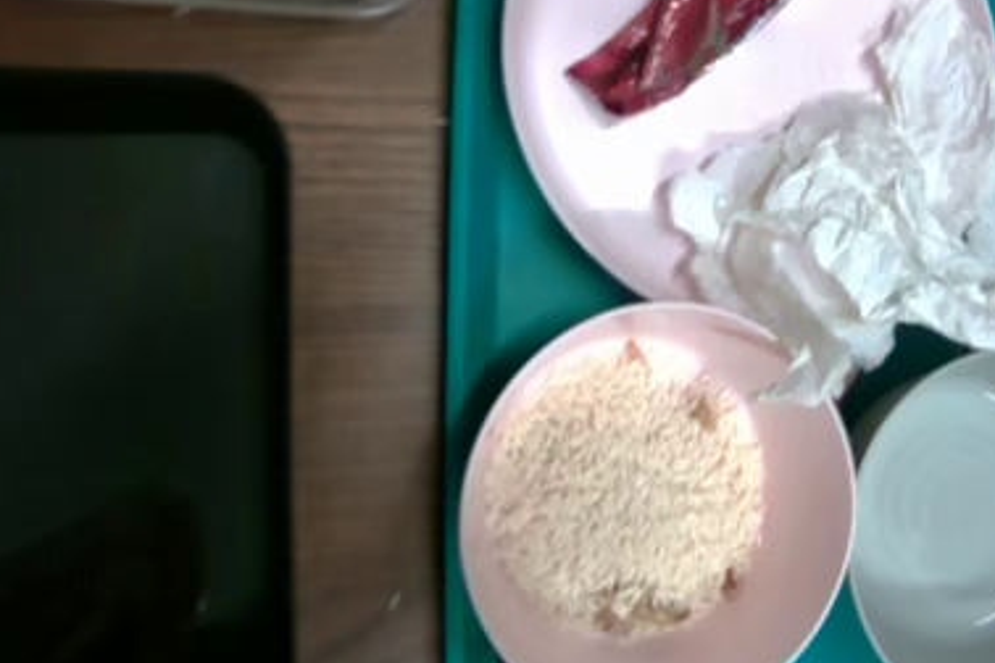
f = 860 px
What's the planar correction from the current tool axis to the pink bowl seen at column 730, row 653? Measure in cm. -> Right: 3.7 centimeters / down: 16.4 centimeters.
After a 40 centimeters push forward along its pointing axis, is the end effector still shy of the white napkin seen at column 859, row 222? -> No.
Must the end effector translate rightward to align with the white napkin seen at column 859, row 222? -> Yes.
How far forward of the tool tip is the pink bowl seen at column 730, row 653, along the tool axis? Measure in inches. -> Roughly 4.2 inches.
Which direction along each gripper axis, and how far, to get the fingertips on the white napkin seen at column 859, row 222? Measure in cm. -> Right: 8.4 centimeters / down: 5.6 centimeters / forward: 19.1 centimeters.
